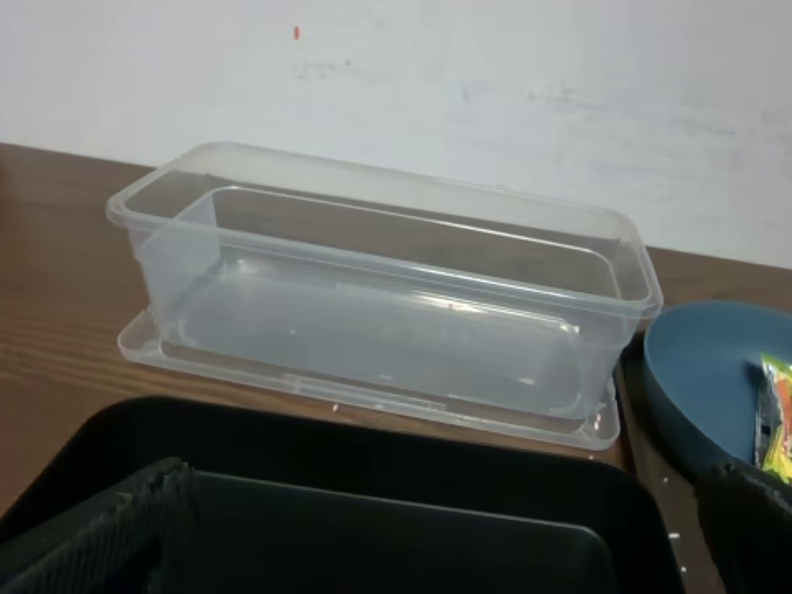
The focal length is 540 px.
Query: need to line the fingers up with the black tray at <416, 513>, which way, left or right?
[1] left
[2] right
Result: [1] left
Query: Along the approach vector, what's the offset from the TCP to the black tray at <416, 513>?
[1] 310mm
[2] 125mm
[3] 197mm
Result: [2] 125mm
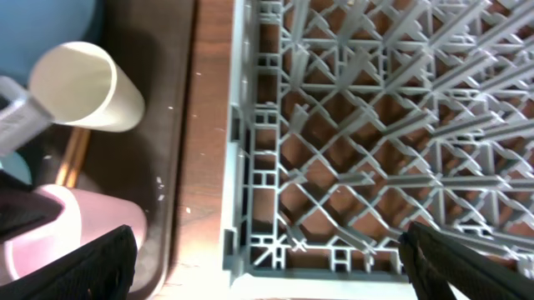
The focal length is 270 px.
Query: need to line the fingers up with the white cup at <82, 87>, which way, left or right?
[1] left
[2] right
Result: [1] left
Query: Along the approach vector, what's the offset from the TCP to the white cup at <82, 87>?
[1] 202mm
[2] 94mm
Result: [1] 202mm
